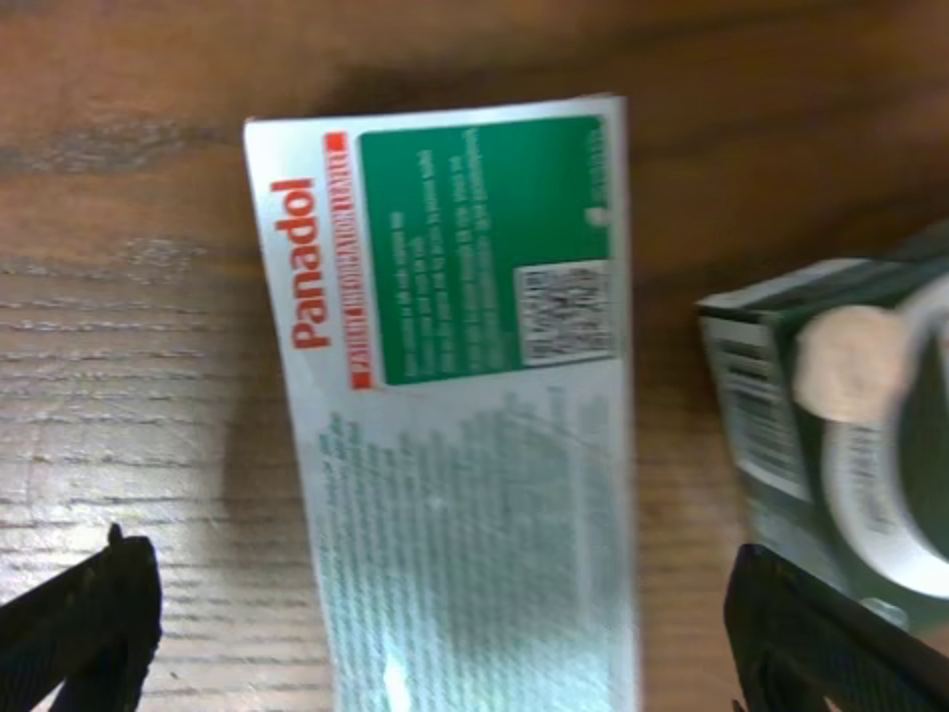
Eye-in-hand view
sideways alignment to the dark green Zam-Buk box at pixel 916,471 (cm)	right by 7.5
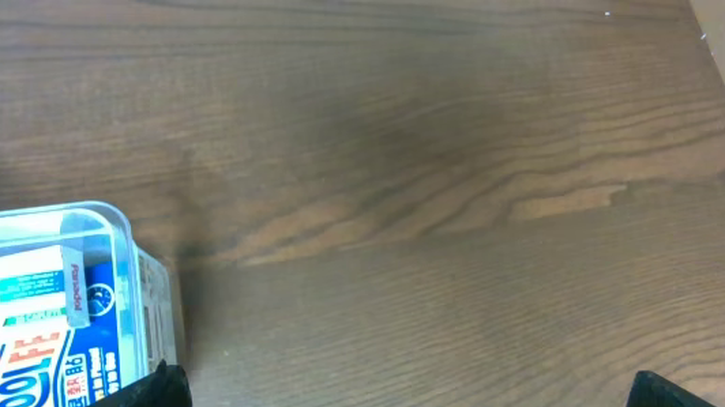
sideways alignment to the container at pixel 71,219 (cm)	left by 19.2
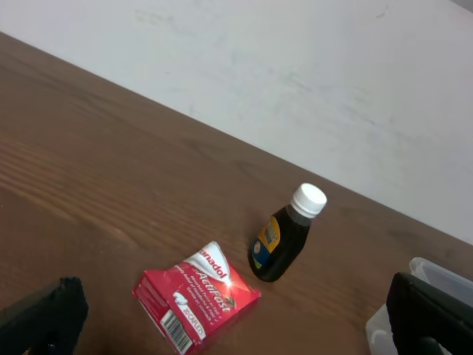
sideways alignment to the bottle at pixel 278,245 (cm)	right by 5.0
